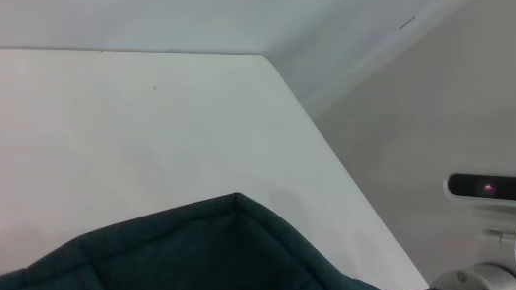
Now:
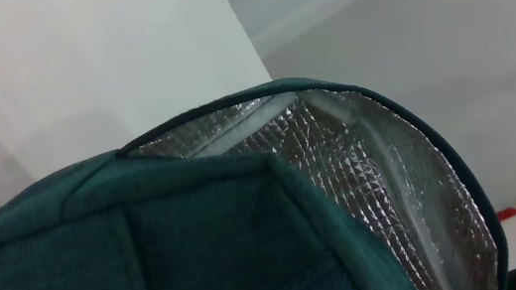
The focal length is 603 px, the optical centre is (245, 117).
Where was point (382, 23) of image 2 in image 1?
[438, 65]
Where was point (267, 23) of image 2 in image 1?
[324, 81]
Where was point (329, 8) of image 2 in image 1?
[384, 58]
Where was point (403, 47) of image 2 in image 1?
[462, 86]
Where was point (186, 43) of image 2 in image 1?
[244, 127]
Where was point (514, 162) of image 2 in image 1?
out of view
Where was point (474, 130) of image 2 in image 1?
out of view
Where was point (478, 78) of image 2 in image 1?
out of view
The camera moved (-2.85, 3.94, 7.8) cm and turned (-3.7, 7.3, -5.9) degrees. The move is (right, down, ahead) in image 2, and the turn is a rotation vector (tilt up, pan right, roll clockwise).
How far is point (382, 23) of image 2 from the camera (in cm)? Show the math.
Match in image 1: (438, 65)
Lens distortion: small
Without the rotation = (438, 65) rotated by (3.7, -7.3, 5.9) degrees = (363, 44)
Parallax in y = 44 - 23 = 21 px
Pixels from centre = 44 - 117 = -73 px
Depth = (focal length × move down - pixels from centre × move ahead) / parallax = (603 × 3.94 - (-73) × 7.8) / 21 = (2375.82 - (-569.4)) / 21 = 2945.22 / 21 = 140.2 cm
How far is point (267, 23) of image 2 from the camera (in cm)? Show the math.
Match in image 1: (324, 81)
Lens distortion: small
Without the rotation = (324, 81) rotated by (3.7, -7.3, 5.9) degrees = (252, 47)
Parallax in y = 47 - 23 = 24 px
Pixels from centre = 47 - 117 = -70 px
Depth = (focal length × move down - pixels from centre × move ahead) / parallax = (603 × 3.94 - (-70) × 7.8) / 24 = (2375.82 - (-546)) / 24 = 2921.82 / 24 = 121.7 cm
